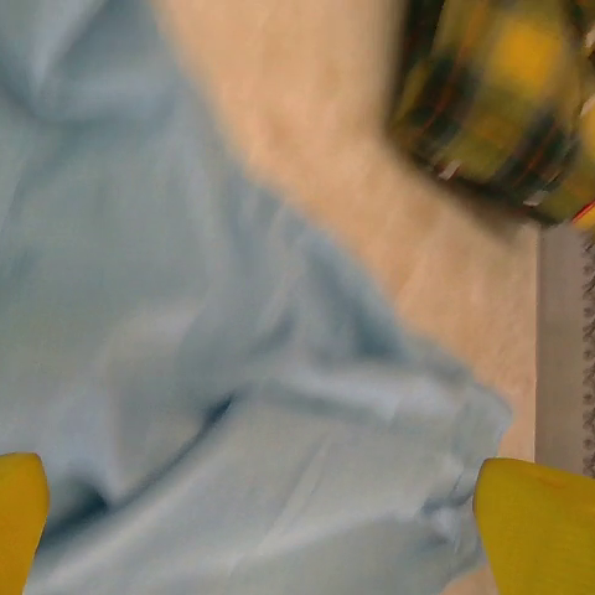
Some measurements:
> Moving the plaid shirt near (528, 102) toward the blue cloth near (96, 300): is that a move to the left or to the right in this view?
Left.
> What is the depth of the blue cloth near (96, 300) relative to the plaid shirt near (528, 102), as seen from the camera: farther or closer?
Closer.
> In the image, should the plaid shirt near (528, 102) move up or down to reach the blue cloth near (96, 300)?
Down.
